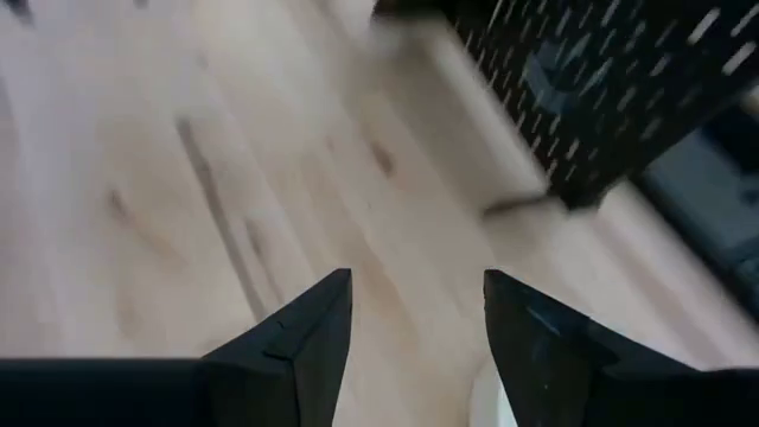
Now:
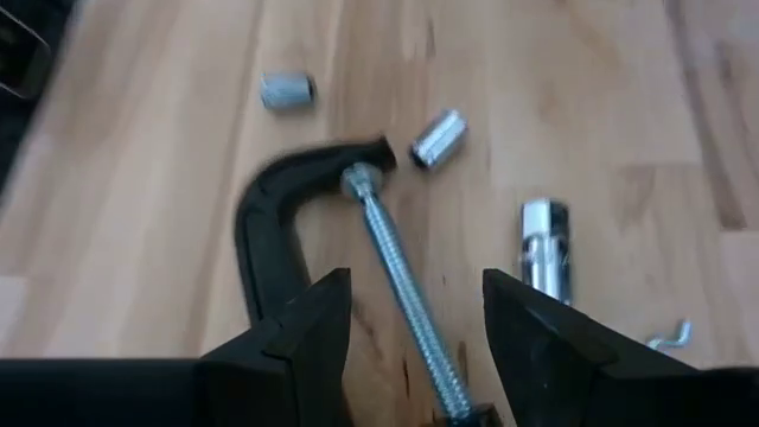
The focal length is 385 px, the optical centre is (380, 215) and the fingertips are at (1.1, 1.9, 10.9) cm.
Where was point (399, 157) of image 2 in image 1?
out of view
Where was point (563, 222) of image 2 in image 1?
out of view
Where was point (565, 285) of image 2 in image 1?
out of view
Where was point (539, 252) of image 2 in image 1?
out of view
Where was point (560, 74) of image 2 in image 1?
[133, 282]
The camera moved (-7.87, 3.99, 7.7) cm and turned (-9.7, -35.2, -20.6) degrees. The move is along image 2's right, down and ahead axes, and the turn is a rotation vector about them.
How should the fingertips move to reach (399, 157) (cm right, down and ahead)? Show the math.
Same point in image 1: out of view, so can't triangulate
Depth by eye ≈ 18.7 cm
Right of the camera = (x - centre x) × depth / focal length = (399 - 380) × 18.7 / 385 = 0.9 cm
Down from the camera = (y - centre y) × depth / focal length = (157 - 215) × 18.7 / 385 = -2.8 cm
Offset = (right, down, depth) - fingertips = (0.9, -2.8, 18.7) - (1.1, 1.9, 10.9) = (-0.2, -4.7, 7.8) cm
Would the fingertips close on that exact spot? no
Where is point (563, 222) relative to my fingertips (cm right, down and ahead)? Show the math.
Same point in image 1: out of view, so can't triangulate
Depth by eye ≈ 14.9 cm
Right of the camera = (x - centre x) × depth / focal length = (563 - 380) × 14.9 / 385 = 7.1 cm
Down from the camera = (y - centre y) × depth / focal length = (222 - 215) × 14.9 / 385 = 0.3 cm
Offset = (right, down, depth) - fingertips = (7.1, 0.3, 14.9) - (1.1, 1.9, 10.9) = (6.0, -1.6, 4.0) cm
Would the fingertips close on that exact spot? no
